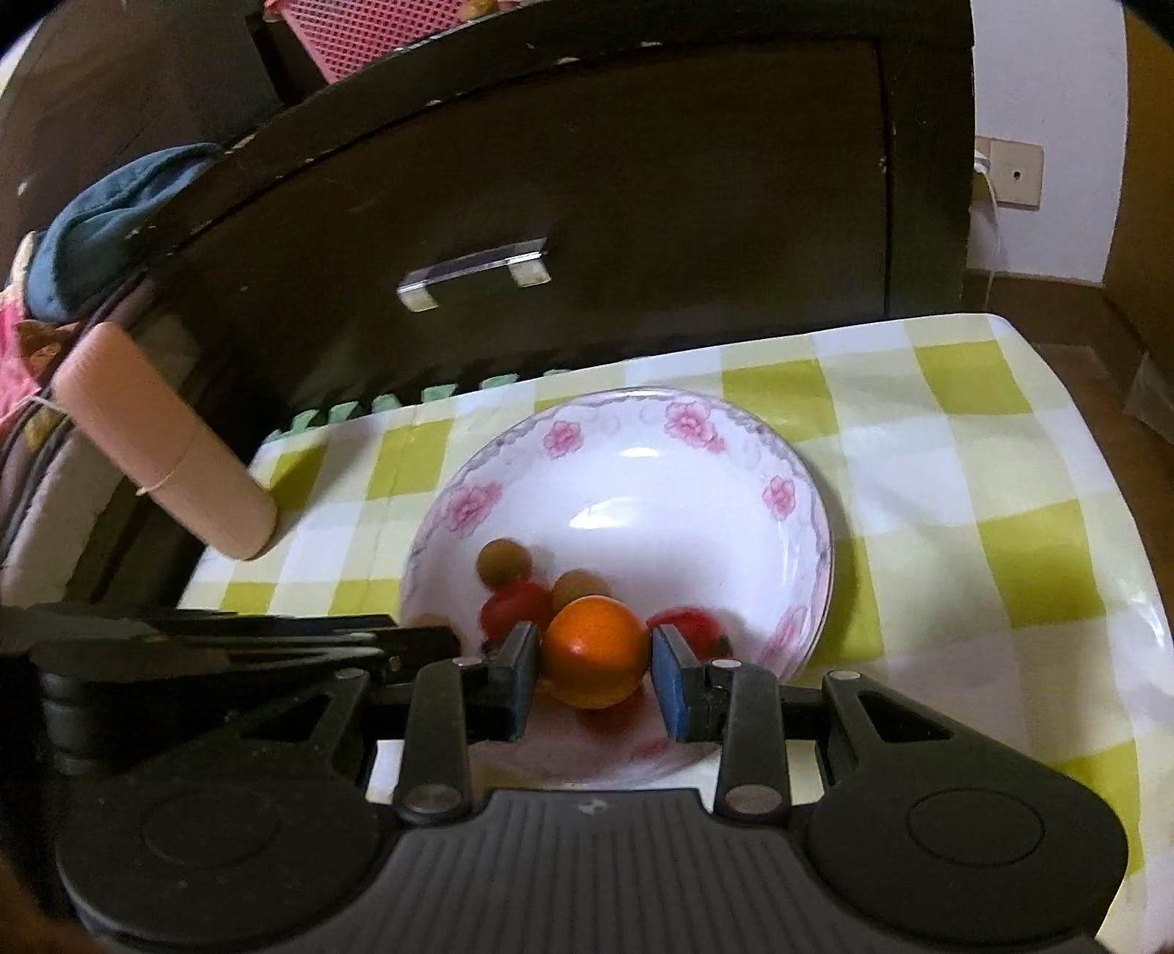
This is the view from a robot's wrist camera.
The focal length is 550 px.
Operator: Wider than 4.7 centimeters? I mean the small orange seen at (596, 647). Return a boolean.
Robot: false
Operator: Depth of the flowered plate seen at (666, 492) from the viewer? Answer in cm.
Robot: 25.3 centimeters
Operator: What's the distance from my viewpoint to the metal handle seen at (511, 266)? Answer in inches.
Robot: 10.5 inches
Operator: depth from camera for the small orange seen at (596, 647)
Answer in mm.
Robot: 134 millimeters
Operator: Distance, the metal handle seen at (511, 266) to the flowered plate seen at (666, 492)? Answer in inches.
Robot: 5.6 inches
